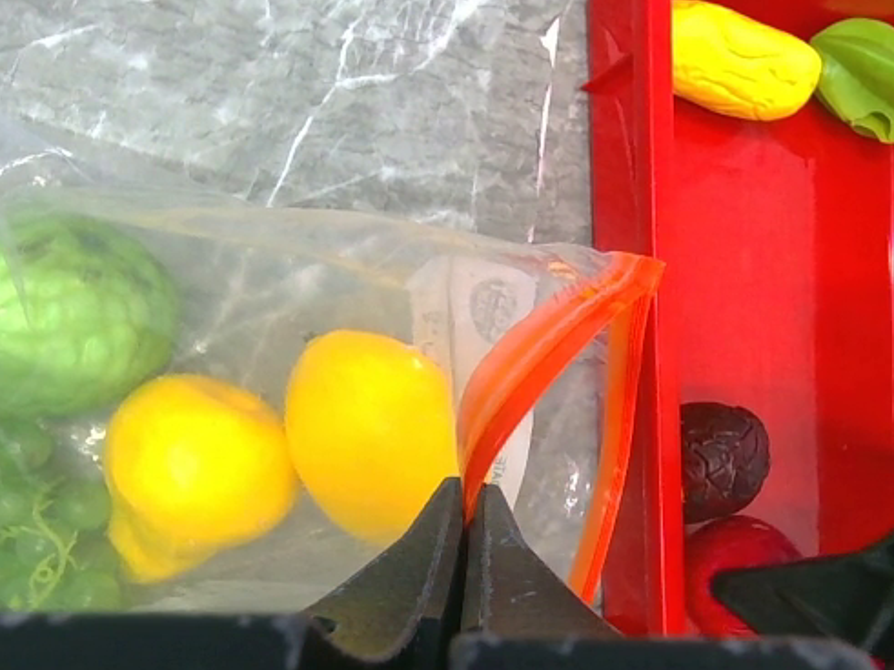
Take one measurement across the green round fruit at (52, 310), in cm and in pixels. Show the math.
Actual size ≈ 6.8 cm
Opposite edges: (52, 213), (52, 417)
Size in pixels = 417 - 213 = 204 px
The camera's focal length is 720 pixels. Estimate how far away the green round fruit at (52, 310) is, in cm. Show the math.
Depth = focal length * actual size / size in pixels = 720 * 6.8 / 204 = 24.0 cm
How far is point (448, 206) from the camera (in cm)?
35.7
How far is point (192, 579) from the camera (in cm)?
30.2
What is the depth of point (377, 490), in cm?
23.8
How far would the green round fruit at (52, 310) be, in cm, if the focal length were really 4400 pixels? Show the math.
Depth = focal length * actual size / size in pixels = 4400 * 6.8 / 204 = 146.7 cm
